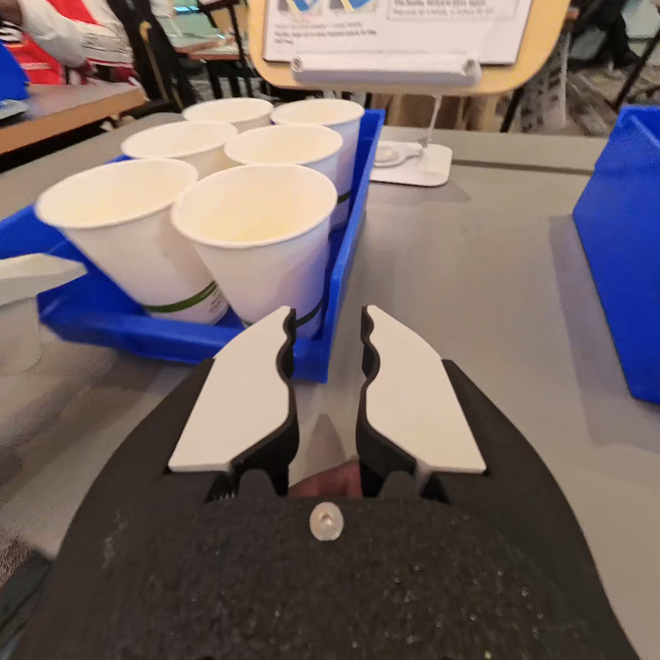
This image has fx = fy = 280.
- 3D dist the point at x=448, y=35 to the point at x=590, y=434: 15.6 in
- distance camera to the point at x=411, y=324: 9.4 in
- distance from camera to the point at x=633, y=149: 9.4 in
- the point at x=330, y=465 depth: 6.7 in
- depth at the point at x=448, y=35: 11.5 in
